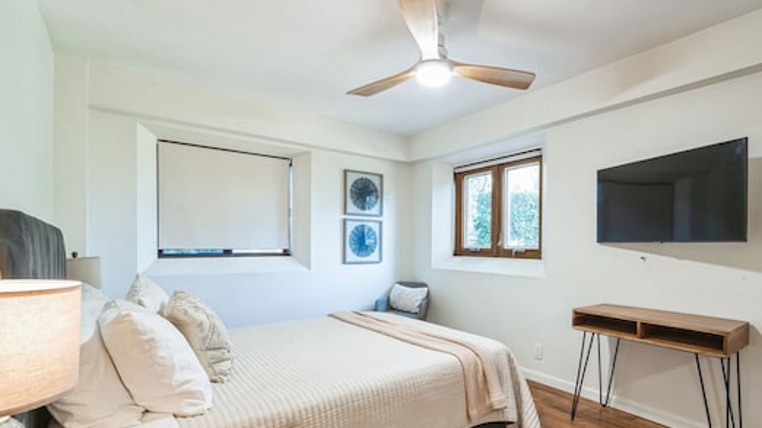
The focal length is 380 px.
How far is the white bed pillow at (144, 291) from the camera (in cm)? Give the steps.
Edge pixels: (131, 284), (166, 302)
Real size ~ 21.5 cm
Apparent size = sqrt((166 - 131)**2 + (302 - 284)**2) = 39 px
Distance from the camera = focal length * real size / apparent size = 380 * 21.5 / 39 = 209.5 cm
